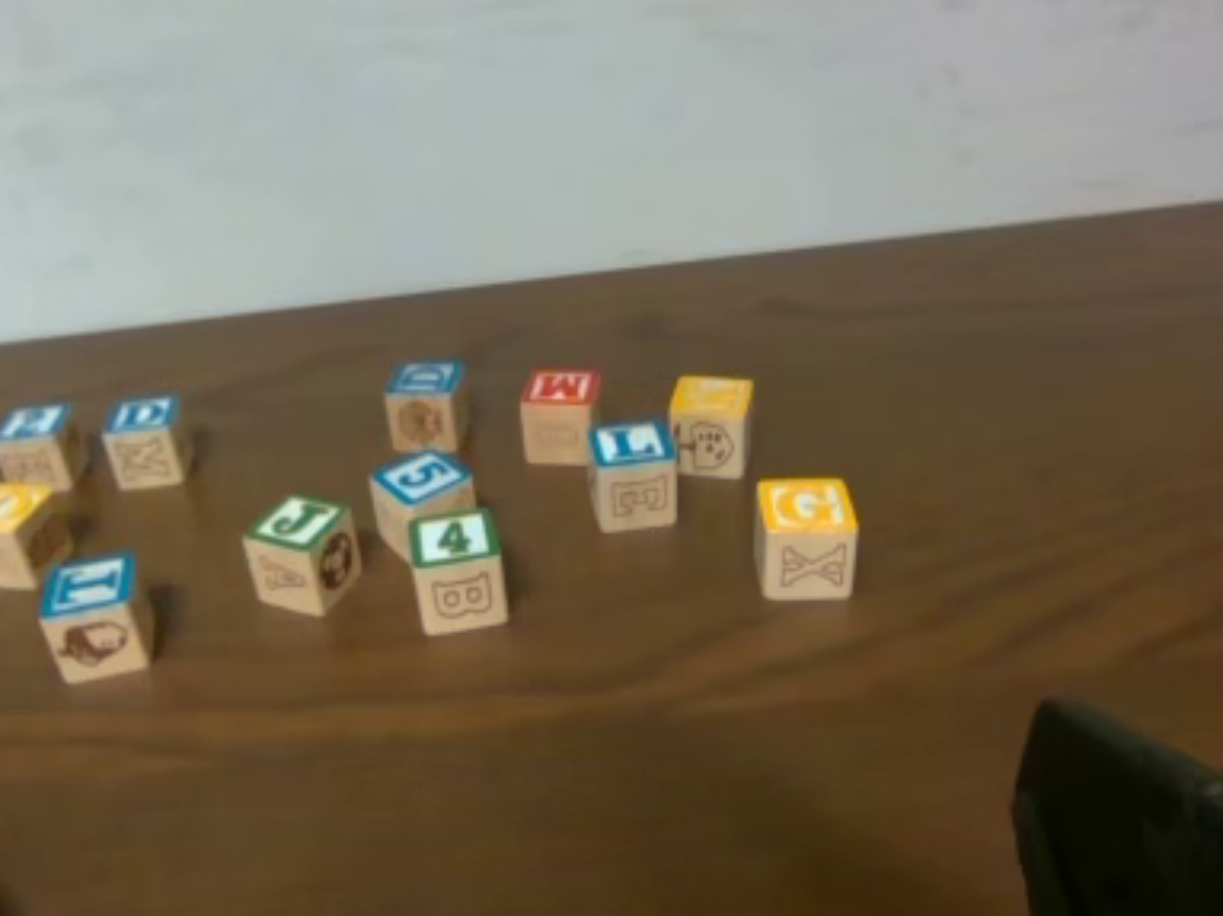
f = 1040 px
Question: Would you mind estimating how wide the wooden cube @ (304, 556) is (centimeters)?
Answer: 4.1

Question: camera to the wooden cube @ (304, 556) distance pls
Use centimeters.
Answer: 36.4

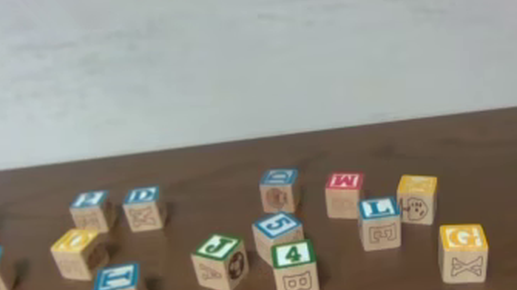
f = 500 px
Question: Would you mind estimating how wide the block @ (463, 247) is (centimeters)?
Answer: 3.2

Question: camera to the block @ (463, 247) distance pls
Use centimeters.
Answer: 34.4

